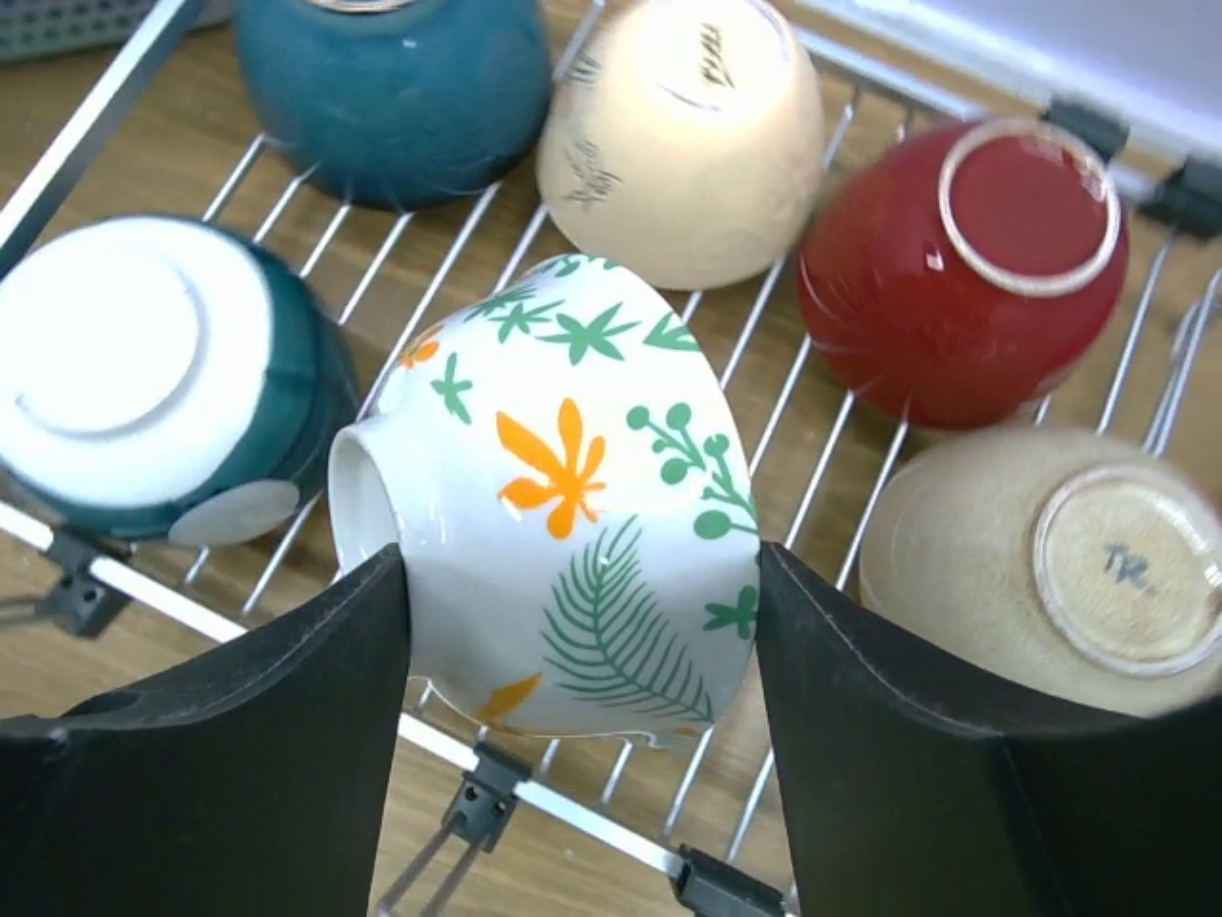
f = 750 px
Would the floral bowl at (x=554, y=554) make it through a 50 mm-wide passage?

nope

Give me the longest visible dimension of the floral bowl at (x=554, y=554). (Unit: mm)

98 mm

